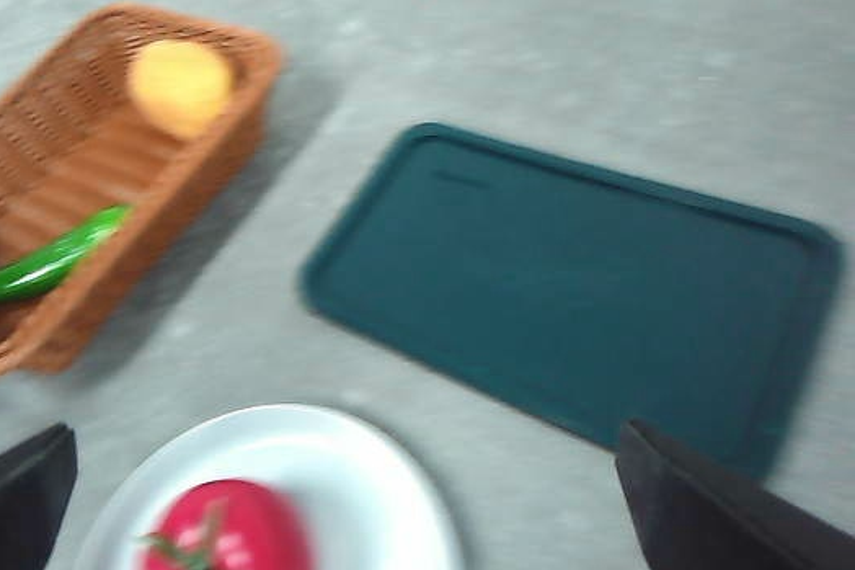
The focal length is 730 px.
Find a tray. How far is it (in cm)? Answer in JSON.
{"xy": [576, 288], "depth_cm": 40.3}
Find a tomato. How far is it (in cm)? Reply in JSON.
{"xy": [219, 567], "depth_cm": 30.2}
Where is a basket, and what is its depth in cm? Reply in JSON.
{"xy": [56, 157], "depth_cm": 56.4}
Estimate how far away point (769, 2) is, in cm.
49.6
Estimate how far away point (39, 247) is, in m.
0.52
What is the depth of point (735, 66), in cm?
47.1
